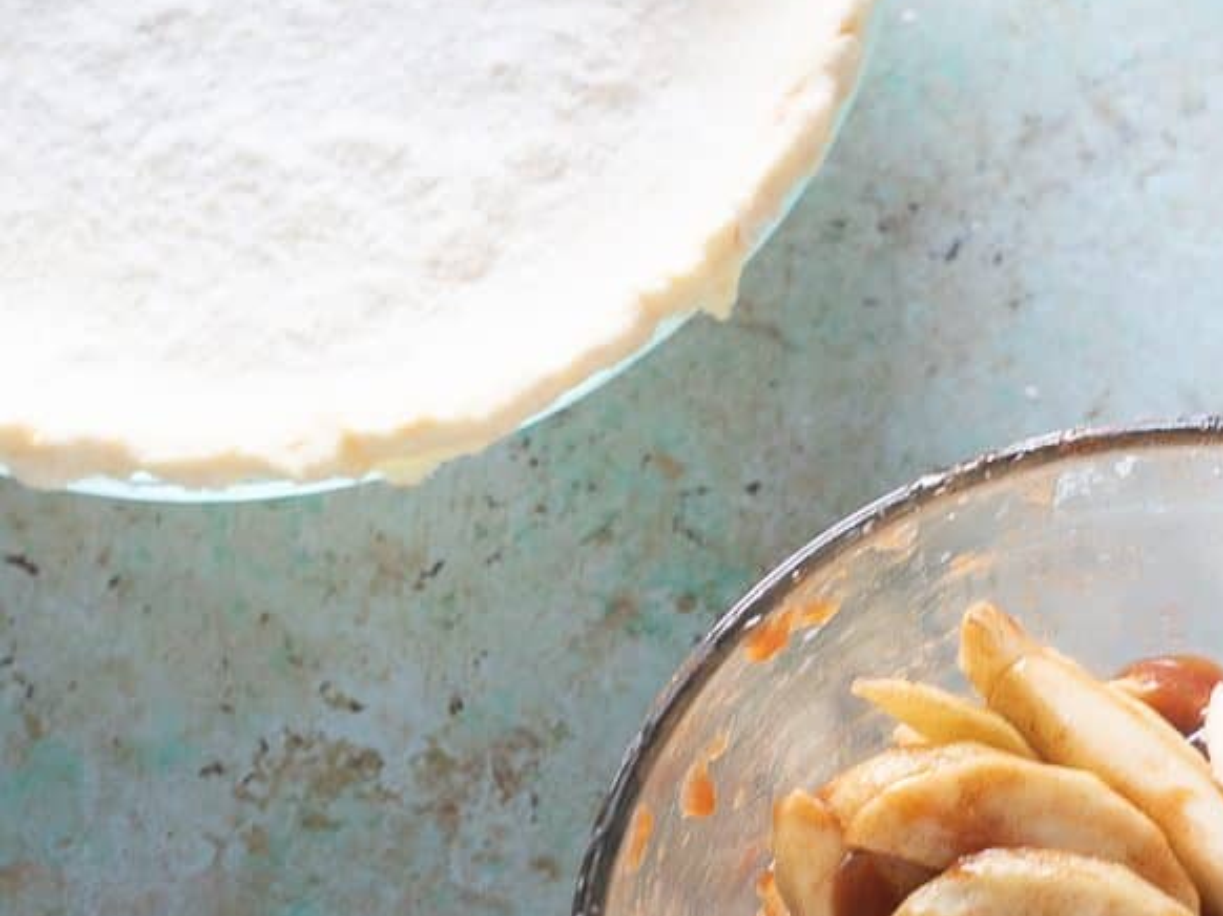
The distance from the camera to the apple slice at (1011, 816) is 30 in.
